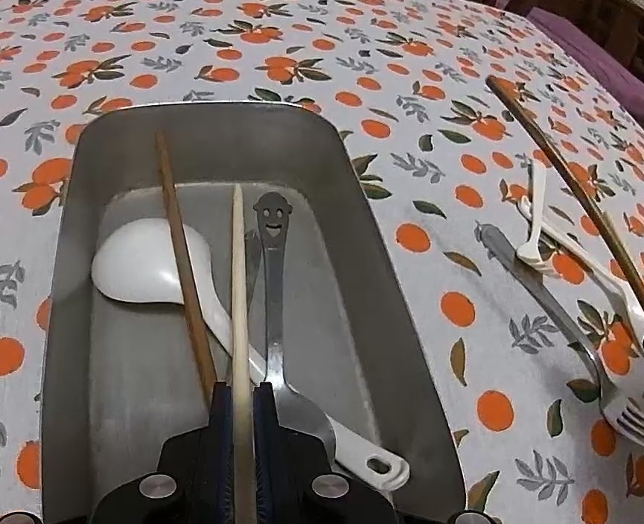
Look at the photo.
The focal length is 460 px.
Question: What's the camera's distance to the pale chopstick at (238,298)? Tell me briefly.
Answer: The pale chopstick at (238,298) sits about 15.7 centimetres away.

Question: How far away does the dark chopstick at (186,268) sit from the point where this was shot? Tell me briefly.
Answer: The camera is 17.7 centimetres from the dark chopstick at (186,268).

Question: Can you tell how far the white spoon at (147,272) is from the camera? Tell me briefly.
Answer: Somewhere near 18.2 centimetres.

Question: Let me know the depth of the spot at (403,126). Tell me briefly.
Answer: About 33.3 centimetres.

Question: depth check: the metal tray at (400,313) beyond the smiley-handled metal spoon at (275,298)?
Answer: nope

